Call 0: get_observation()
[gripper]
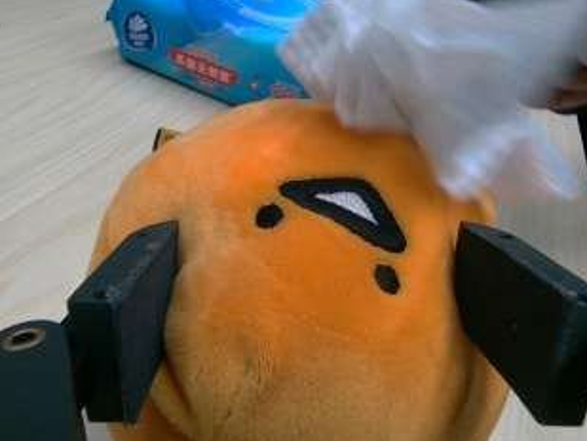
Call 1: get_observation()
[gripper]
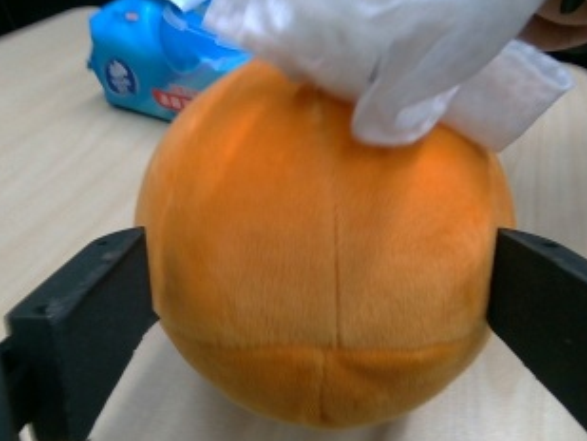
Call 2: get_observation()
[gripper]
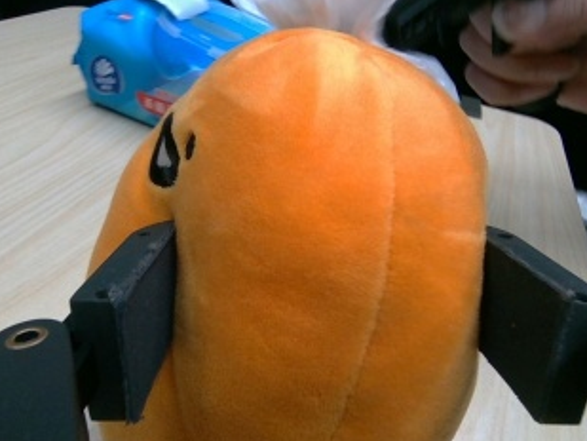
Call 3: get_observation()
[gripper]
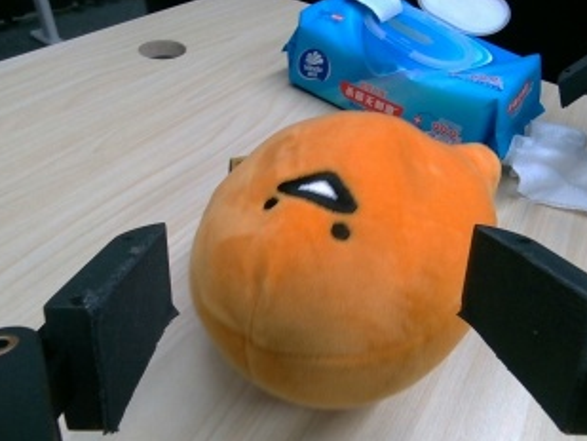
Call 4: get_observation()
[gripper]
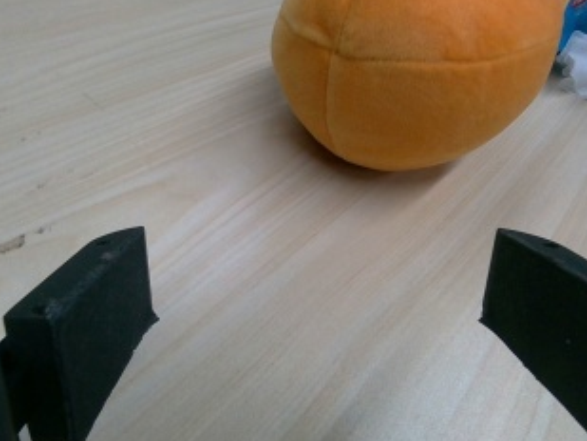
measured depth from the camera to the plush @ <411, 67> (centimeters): 14.8
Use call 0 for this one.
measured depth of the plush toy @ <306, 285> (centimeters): 8.3
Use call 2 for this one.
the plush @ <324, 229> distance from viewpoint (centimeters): 6.9
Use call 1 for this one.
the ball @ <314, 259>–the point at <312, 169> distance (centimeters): 1.7
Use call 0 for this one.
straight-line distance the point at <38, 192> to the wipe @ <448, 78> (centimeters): 20.6
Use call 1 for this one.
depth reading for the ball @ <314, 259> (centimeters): 7.9
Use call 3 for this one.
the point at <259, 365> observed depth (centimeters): 13.8
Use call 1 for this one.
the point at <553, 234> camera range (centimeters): 22.9
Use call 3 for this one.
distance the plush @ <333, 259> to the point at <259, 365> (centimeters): 4.5
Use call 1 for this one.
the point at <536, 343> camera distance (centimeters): 8.2
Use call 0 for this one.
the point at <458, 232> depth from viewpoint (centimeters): 9.7
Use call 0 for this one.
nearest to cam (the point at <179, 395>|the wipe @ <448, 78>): point at <179, 395>
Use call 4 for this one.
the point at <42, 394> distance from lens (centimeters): 6.2
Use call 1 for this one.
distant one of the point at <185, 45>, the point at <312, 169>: point at <185, 45>
